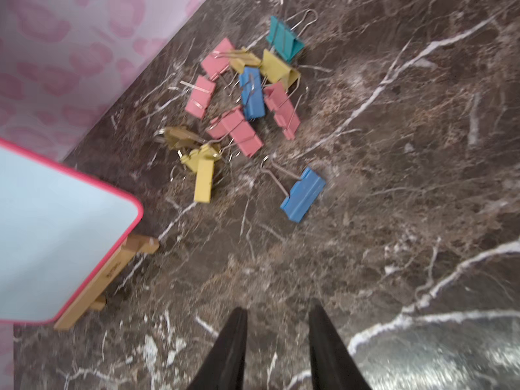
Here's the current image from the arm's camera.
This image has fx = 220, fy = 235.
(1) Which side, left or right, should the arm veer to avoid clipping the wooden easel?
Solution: Right
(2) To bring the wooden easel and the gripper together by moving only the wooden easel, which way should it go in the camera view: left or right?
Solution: Right
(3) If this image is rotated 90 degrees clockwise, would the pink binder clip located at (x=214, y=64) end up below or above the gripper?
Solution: Above
